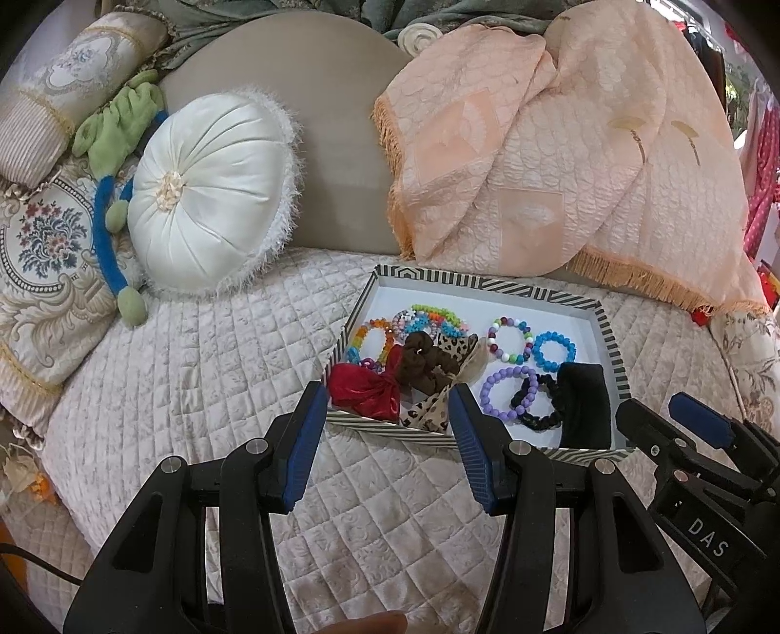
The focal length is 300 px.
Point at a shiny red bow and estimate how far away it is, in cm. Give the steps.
Position in the image: (372, 395)
Edges: (328, 380), (397, 383)
Span in the image = sqrt((397 - 328)^2 + (383 - 380)^2) = 69 px
Actual span ≈ 6.8 cm
Distance = focal length * actual span / span in the image = 300 * 6.8 / 69 = 29.6 cm
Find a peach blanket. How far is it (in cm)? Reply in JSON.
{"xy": [583, 146], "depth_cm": 31.9}
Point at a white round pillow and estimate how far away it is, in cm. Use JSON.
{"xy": [212, 203], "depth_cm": 37.1}
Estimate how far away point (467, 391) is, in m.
0.109
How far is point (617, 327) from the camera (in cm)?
35.8
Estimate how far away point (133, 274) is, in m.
0.445
